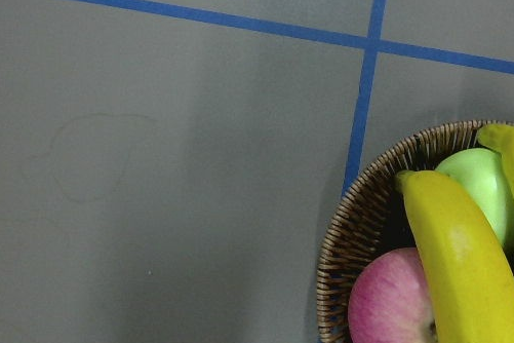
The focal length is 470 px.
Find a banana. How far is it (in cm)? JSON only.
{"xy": [475, 297], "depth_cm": 23.1}
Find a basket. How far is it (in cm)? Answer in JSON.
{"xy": [367, 226], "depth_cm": 33.4}
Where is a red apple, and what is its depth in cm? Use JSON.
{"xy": [390, 307], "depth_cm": 26.7}
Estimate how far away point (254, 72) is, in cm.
37.3
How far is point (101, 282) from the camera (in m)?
0.348
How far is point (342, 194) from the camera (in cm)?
35.5
